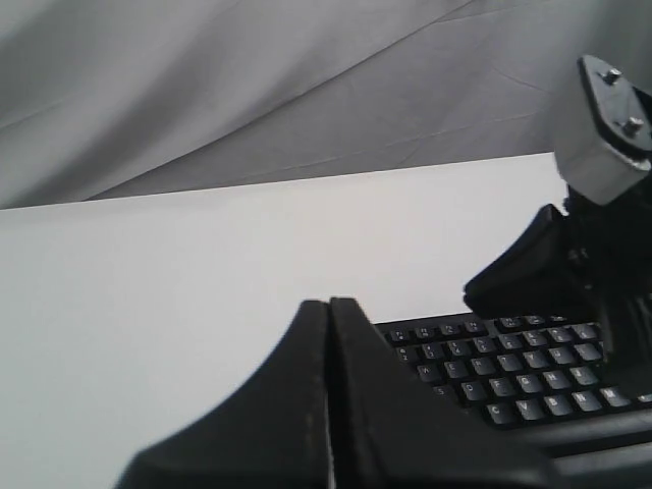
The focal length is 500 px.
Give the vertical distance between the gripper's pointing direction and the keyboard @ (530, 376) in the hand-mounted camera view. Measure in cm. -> 14.4 cm down.
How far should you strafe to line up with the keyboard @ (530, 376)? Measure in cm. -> 13.6 cm to the right.
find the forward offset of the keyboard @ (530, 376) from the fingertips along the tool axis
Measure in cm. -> 18.0 cm.
